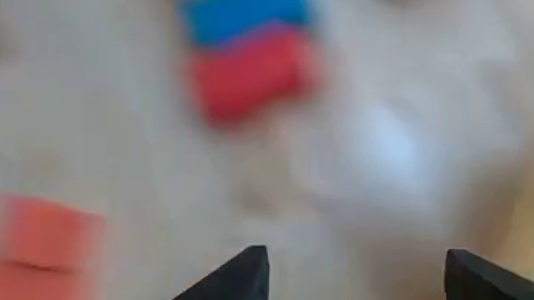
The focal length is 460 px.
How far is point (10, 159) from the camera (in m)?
0.25
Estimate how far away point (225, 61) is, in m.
0.22
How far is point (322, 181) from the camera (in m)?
0.25
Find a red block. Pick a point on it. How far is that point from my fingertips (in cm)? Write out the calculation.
Where the fingertips would meet: pixel (362, 266), depth ≈ 10.9 cm
Red block: pixel (258, 71), depth ≈ 22.4 cm
Forward = object depth − fingertip depth = 22.4 − 10.9 = 11.5 cm
Right of the fingertips ≈ -3.9 cm
Down from the fingertips ≈ -7.5 cm
Straight-line distance = √(forward² + right² + down²) = √(11.5² + (-3.9)² + (-7.5)²) = 14.3 cm
